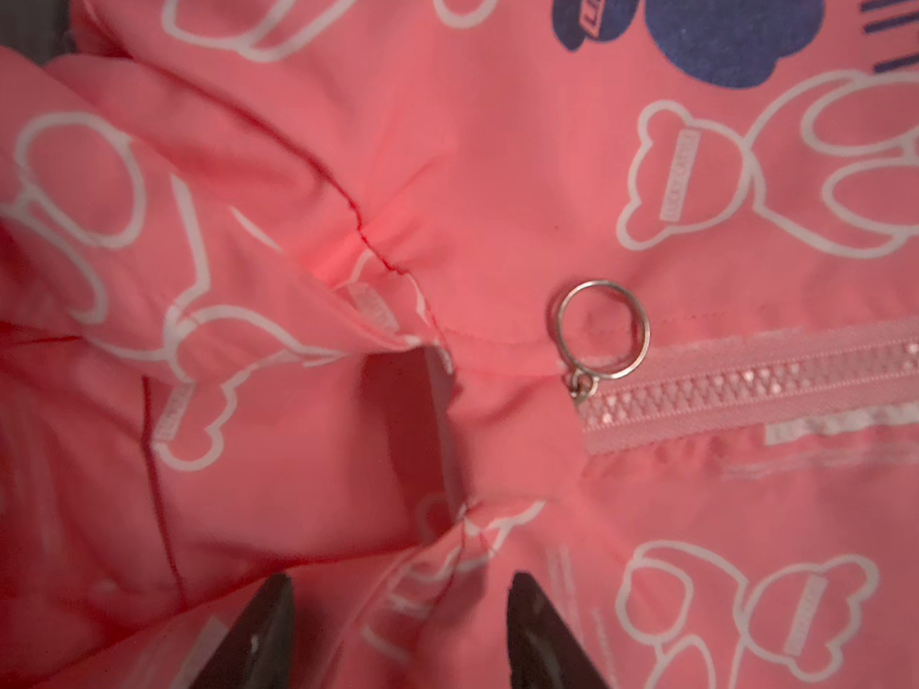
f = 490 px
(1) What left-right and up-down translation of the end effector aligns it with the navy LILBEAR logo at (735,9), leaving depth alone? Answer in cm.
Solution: 7.3 centimeters right; 9.7 centimeters up
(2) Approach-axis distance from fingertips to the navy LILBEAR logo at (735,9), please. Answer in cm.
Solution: 6.0 centimeters
